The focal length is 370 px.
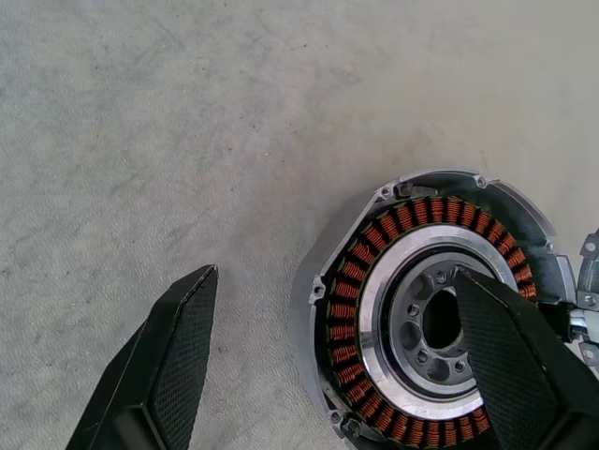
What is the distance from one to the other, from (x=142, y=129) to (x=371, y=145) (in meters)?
0.08

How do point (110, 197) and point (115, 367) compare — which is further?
point (110, 197)

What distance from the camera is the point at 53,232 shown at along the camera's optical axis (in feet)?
0.32

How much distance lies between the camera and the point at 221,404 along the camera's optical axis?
10.6cm

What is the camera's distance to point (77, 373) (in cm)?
9.4

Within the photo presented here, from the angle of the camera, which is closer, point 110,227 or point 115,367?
point 115,367

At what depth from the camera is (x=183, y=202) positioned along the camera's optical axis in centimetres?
11.0

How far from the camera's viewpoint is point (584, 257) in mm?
112

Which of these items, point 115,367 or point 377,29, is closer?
point 115,367

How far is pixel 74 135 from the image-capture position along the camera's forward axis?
0.10 meters

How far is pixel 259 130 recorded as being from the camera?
120mm

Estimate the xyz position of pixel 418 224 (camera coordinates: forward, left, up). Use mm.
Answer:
(109, -37, 0)

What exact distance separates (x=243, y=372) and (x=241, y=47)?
0.10 metres

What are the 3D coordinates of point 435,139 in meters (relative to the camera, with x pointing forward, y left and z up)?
(0.141, -0.054, 0.033)

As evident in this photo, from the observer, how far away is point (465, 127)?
0.15 meters

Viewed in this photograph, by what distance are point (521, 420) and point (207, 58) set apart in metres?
0.12

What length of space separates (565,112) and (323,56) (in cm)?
11.5

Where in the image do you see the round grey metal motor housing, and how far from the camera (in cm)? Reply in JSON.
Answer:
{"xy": [434, 322], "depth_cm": 11.2}
